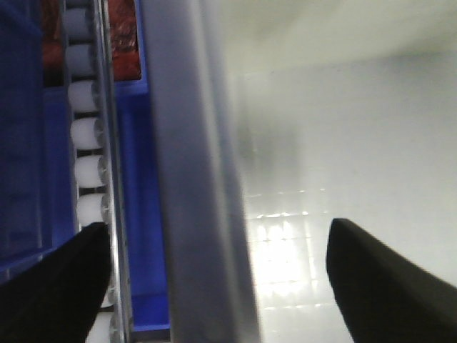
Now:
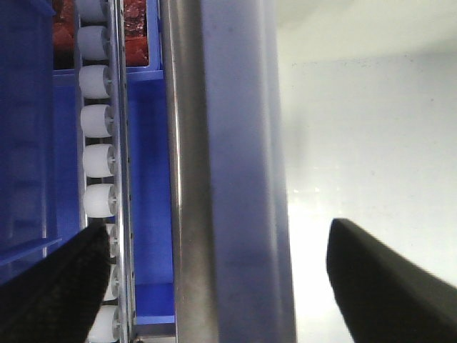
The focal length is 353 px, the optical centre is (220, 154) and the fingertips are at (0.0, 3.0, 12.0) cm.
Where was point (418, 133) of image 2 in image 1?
[395, 133]
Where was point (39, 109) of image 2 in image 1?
[31, 124]
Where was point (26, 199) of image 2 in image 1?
[21, 212]
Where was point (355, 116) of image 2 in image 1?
[335, 119]
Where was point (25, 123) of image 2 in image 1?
[17, 138]
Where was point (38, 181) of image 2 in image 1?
[32, 193]
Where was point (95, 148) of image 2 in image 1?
[86, 160]
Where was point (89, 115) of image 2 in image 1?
[79, 128]
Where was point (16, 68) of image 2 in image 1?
[7, 87]
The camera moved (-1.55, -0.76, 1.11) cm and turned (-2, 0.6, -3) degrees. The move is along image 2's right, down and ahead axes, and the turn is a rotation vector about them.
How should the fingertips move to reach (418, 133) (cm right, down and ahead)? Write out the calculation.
Same point in image 1: (395, 133)
Lens distortion: small
Without the rotation = (395, 133) rotated by (2, -0.6, 3) degrees = (392, 130)
Disparity in x = 392 − 418 = -26 px
Pixels from centre = 392 − 220 = 172 px
Depth = (focal length × move right − pixels from centre × move ahead) / disparity = (353 × (-1.55) − 172 × 1.11) / (-26) = (-547.15 − 190.92) / (-26) = -738.07 / (-26) = 28.4 cm
Right of the camera ≈ 15.7 cm
Down from the camera ≈ -1.6 cm
Offset = (right, down, depth) − fingertips = (15.7, -1.6, 28.4) − (0.0, 3.0, 12.0) = (15.7, -4.6, 16.4) cm
Would the fingertips close on that exact spot? no
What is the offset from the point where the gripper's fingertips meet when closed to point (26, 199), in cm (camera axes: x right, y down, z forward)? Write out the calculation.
Same point in image 1: (21, 212)
Lens distortion: small, but the shift is too small to rely on once the turn is undone
Depth ≈ 28.6 cm
Right of the camera ≈ -15.5 cm
Down from the camera ≈ 3.7 cm
Offset = (right, down, depth) − fingertips = (-15.5, 3.7, 28.6) − (0.0, 3.0, 12.0) = (-15.5, 0.7, 16.6) cm
Would the fingertips close on that exact spot? no
